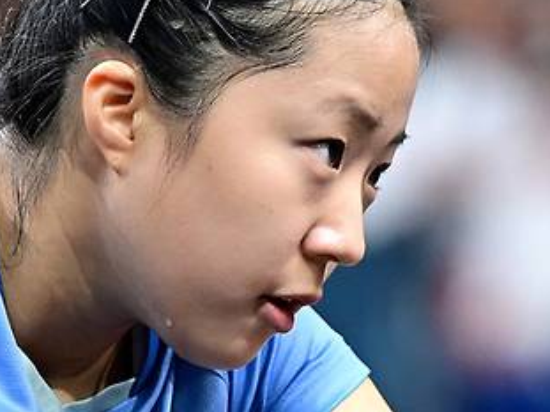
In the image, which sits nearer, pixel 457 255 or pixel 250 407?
pixel 250 407

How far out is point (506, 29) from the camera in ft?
36.0

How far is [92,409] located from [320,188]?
524 millimetres

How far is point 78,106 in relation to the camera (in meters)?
4.47

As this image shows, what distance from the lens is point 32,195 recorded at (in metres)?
4.55

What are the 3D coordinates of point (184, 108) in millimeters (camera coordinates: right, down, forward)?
(-98, -106, 4289)

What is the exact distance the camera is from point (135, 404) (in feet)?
15.4

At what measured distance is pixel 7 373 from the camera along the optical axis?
4431mm

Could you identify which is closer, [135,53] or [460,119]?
[135,53]

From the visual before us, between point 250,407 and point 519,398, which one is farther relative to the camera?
point 519,398

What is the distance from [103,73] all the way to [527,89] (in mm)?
6340

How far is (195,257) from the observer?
13.9 ft

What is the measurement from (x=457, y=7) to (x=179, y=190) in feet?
22.4

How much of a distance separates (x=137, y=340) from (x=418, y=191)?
5.50 m

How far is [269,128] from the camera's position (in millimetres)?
4224

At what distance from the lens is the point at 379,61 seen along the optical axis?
14.1 feet

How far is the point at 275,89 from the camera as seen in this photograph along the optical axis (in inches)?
167

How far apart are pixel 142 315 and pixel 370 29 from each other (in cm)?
43

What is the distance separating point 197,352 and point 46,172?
31 centimetres

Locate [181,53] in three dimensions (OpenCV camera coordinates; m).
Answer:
(-0.10, -0.17, 4.31)

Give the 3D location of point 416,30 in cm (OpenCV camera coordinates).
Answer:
(16, -20, 451)
